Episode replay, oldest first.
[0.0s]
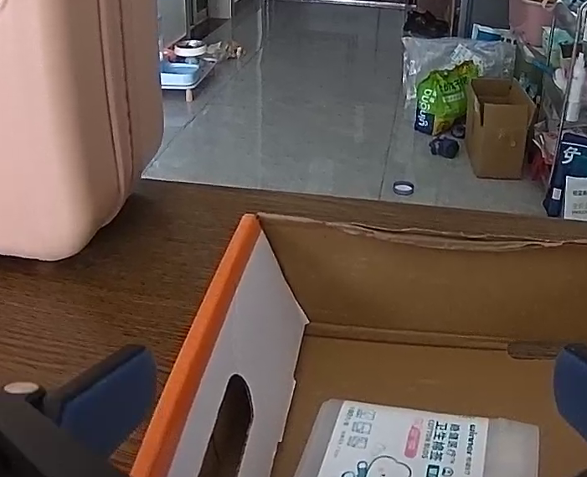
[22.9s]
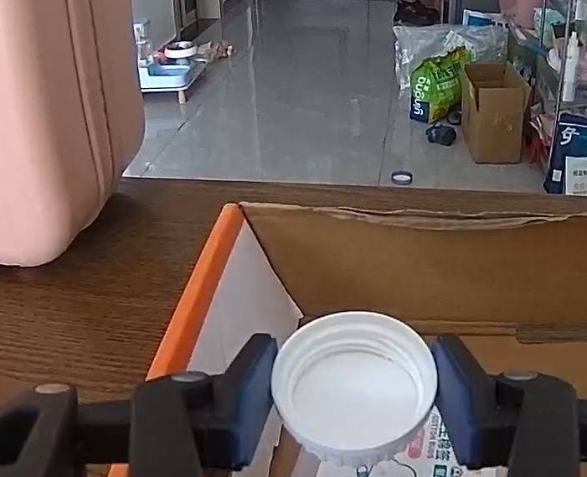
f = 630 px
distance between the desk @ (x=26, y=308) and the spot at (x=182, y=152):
201.5 cm
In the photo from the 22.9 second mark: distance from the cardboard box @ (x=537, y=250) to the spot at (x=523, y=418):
19.5 cm
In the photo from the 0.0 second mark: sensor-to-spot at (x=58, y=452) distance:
7.8 cm
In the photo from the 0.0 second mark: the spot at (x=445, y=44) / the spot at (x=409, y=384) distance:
244.4 cm
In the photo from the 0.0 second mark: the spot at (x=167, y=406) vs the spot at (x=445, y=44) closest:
the spot at (x=167, y=406)
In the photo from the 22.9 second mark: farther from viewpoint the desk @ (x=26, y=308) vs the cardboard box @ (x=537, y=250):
the desk
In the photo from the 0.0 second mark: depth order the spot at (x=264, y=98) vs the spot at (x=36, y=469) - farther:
the spot at (x=264, y=98)
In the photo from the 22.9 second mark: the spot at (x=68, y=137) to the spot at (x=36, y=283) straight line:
9.2 cm
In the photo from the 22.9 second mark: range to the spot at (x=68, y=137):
31.2 cm
